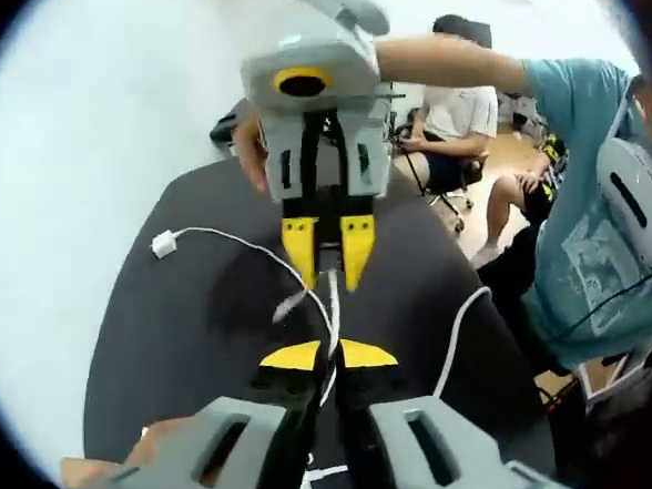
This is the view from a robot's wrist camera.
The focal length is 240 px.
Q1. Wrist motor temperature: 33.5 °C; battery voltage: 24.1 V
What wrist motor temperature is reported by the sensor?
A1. 33.5 °C

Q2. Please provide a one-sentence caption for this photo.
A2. Two grippers handle a white cable while people are present in the background.

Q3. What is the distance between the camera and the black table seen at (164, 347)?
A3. About 26.3 cm

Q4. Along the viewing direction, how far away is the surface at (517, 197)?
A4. About 74.0 cm

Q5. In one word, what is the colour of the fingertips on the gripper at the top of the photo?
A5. Yellow

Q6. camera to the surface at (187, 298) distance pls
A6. About 32.4 cm

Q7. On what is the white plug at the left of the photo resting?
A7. The white plug is resting on the dark tabletop.

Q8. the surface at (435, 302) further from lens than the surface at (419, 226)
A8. No

